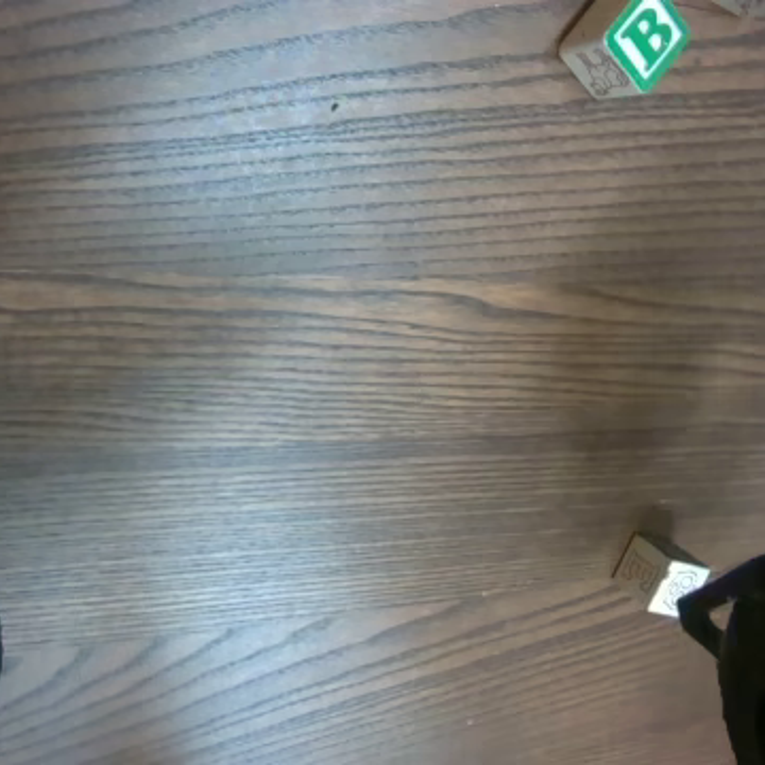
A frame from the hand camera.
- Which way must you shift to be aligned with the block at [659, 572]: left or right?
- Right, judging by the image.
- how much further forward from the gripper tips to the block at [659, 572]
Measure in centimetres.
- Something like 21.2 centimetres.
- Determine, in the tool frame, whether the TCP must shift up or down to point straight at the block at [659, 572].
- Shift down.
